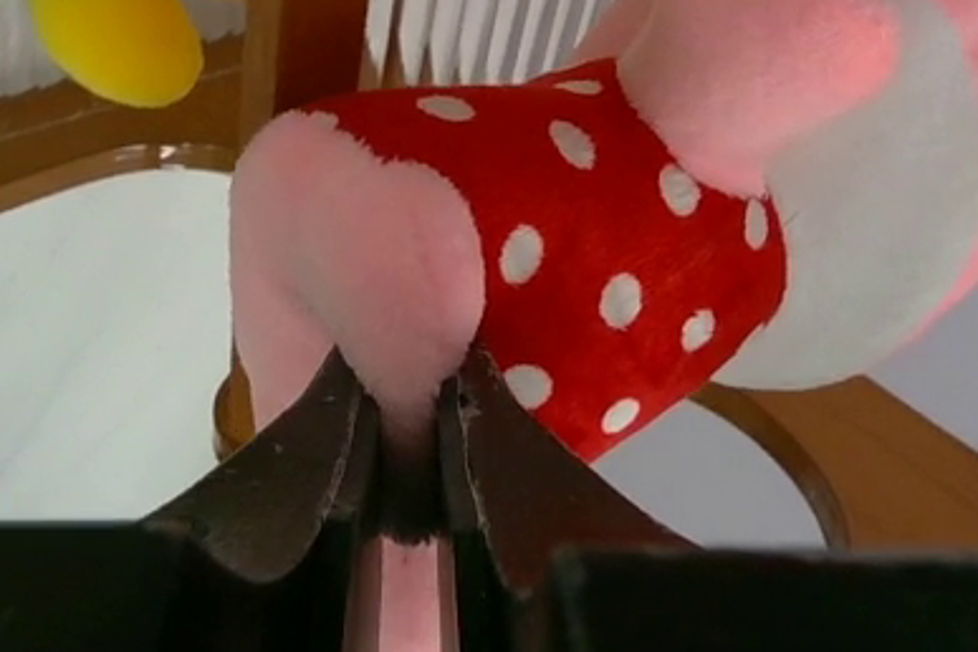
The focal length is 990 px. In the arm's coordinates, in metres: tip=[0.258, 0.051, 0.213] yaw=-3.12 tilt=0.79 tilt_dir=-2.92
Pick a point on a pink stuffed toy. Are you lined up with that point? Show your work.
Pink stuffed toy: pixel (777, 163)
Spot straight below the gripper: (31, 27)
Offset right in the picture ~ 0.057 m
Offset up in the picture ~ 0.014 m, after correcting for the viewing angle (in raw pixels, the point is below the landing spot)
Picture right, in the arm's axes = (cos(yaw), sin(yaw)) = (cos(-3.12), sin(-3.12)) = (-1.000, -0.022)
Picture up, in the arm's axes = (-sin(yaw), cos(yaw)) = (0.022, -1.000)
Move = offset right * picture right + offset up * picture up = 0.057 * (-1.000, -0.022) + 0.014 * (0.022, -1.000) = (-0.057, -0.015) m
Target = tip + move = (0.258, 0.051) + (-0.057, -0.015) = (0.201, 0.036) m
Length of the move = sqrt((-0.057)**2 + (-0.015)**2) = 0.059 m
Lined up (within 0.02 m)? 0.059 >= 0.02, so no
